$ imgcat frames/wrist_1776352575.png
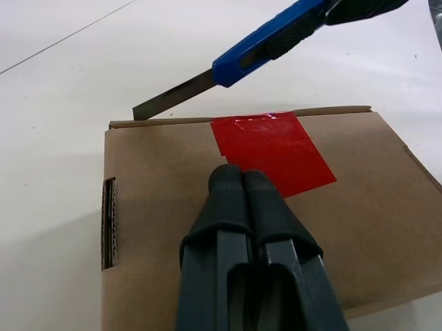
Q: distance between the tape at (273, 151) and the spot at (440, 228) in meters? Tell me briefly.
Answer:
0.075 metres
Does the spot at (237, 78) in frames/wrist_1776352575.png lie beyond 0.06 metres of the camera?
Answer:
Yep
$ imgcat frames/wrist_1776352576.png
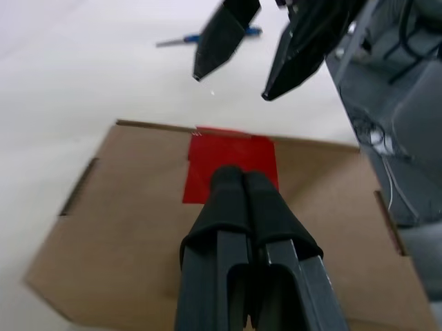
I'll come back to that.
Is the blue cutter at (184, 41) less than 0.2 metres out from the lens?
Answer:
Nope
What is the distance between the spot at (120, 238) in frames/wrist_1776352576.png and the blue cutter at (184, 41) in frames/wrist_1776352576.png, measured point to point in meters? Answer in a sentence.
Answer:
The distance is about 0.328 metres.
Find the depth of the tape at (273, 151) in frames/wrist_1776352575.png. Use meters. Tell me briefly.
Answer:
Roughly 0.128 metres.
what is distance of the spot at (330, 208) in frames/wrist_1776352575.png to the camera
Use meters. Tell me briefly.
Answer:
Approximately 0.111 metres.
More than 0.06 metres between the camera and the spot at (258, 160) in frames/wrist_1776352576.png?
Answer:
Yep
